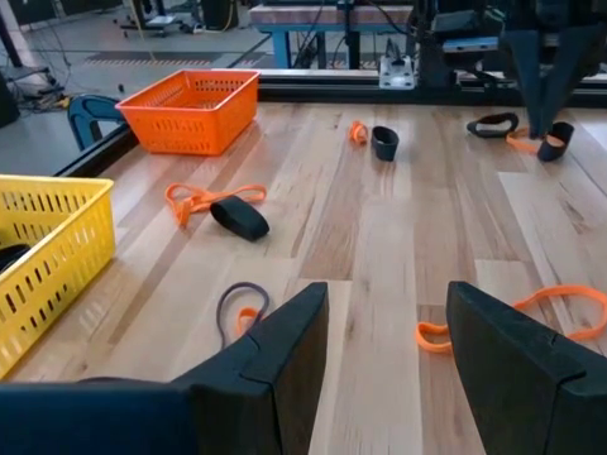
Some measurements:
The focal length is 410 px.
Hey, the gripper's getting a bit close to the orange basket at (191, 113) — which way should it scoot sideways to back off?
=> right
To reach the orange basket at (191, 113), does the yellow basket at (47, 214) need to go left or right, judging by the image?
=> right
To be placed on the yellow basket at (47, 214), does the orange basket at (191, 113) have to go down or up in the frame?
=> down
